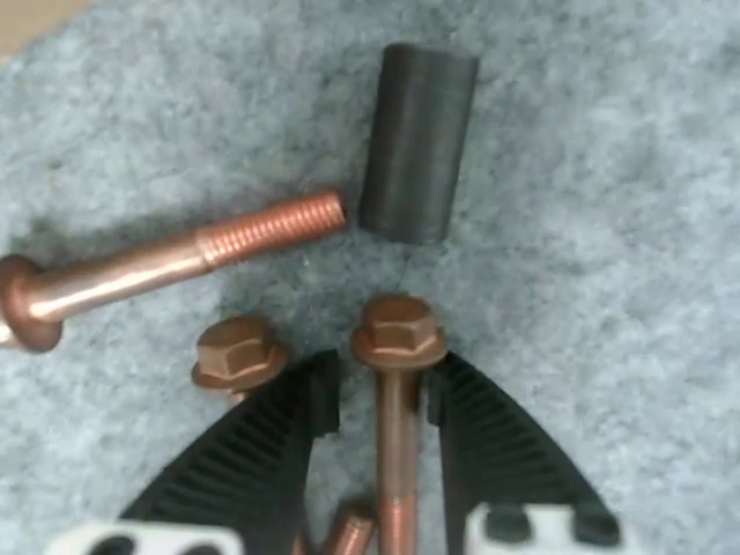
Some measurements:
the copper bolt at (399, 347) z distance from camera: 10.5 cm
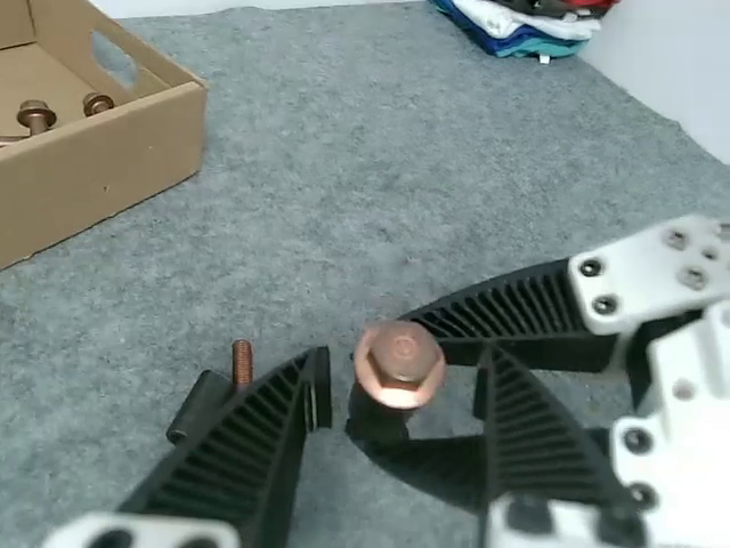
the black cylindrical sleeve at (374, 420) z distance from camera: 13.0 cm
